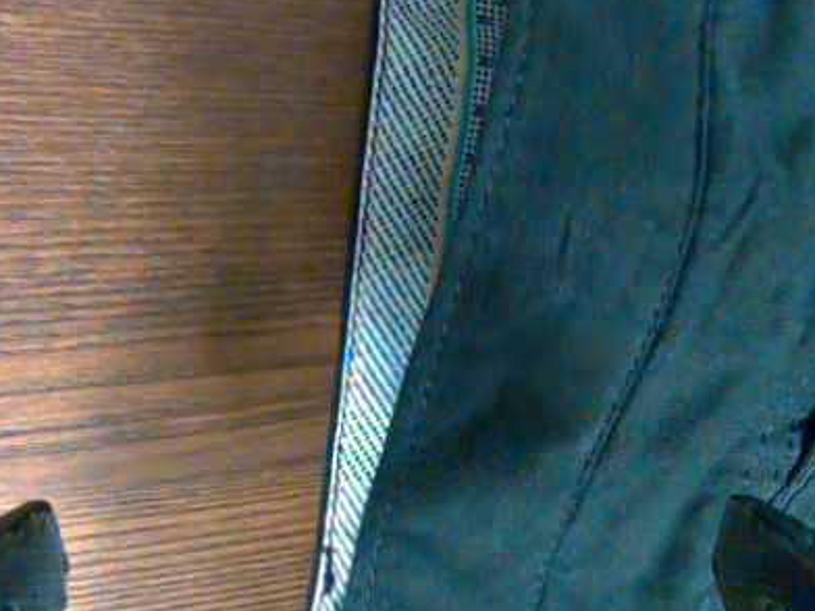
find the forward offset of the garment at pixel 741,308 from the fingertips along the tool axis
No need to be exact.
Something like 9 cm.
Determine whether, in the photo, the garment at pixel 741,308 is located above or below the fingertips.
In the photo, the garment at pixel 741,308 is above the fingertips.
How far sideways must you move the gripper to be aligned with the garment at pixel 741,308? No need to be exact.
9 cm right, more or less.
